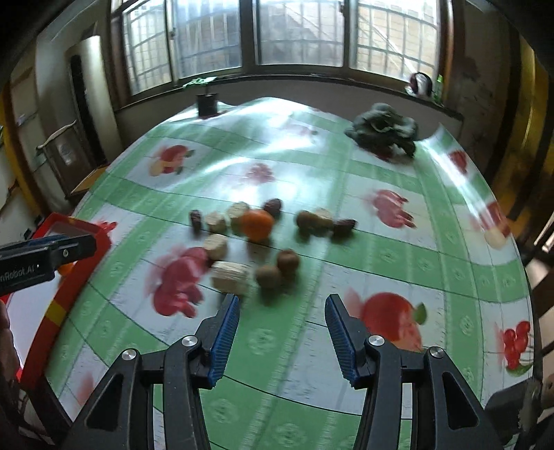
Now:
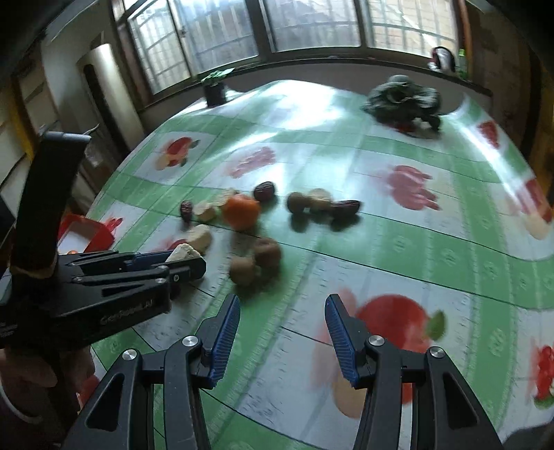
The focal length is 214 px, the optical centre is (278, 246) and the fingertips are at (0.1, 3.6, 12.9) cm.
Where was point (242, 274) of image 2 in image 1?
[269, 279]
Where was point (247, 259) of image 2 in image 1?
[270, 267]
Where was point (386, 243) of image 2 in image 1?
[377, 254]
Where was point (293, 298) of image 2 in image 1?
[312, 298]
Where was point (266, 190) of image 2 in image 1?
[274, 206]
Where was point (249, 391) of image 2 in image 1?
[287, 377]
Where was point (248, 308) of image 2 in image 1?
[273, 307]
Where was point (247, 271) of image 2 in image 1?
[274, 277]
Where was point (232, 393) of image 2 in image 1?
[272, 381]
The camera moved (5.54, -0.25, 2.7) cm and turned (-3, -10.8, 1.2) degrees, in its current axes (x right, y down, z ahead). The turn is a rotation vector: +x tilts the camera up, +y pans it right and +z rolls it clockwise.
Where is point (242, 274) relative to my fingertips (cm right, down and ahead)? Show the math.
Match in image 1: (269, 279)
Lens distortion: small
Without the rotation = (269, 279) rotated by (3, 10.8, -1.2) degrees = (310, 268)
Parallax in x = 310 - 242 = 68 px
Pixels from centre = 310 - 278 = 32 px
Depth = (focal length · move right - pixels from centre · move ahead) / parallax = (214 · 5.54 - 32 · 2.7) / 68 = (1185.56 - 86.4) / 68 = 1099.16 / 68 = 16.2 cm
Right of the camera = (x - centre x) · depth / focal length = (242 - 278) · 16.2 / 214 = -2.7 cm
Down from the camera = (y - centre y) · depth / focal length = (274 - 246) · 16.2 / 214 = 2.1 cm
Offset = (right, down, depth) - fingertips = (-2.7, 2.1, 16.2) - (0.1, 3.6, 12.9) = (-2.8, -1.5, 3.3) cm
Between the fingers? no
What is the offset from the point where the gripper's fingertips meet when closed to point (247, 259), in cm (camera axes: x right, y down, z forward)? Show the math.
Match in image 1: (270, 267)
Lens distortion: small
Without the rotation = (270, 267) rotated by (3, 10.8, -1.2) degrees = (311, 256)
Parallax in x = 311 - 247 = 64 px
Pixels from centre = 311 - 278 = 33 px
Depth = (focal length · move right - pixels from centre · move ahead) / parallax = (214 · 5.54 - 33 · 2.7) / 64 = (1185.56 - 89.1) / 64 = 1096.46 / 64 = 17.1 cm
Right of the camera = (x - centre x) · depth / focal length = (247 - 278) · 17.1 / 214 = -2.5 cm
Down from the camera = (y - centre y) · depth / focal length = (259 - 246) · 17.1 / 214 = 1.0 cm
Offset = (right, down, depth) - fingertips = (-2.5, 1.0, 17.1) - (0.1, 3.6, 12.9) = (-2.6, -2.6, 4.2) cm
Between the fingers? no
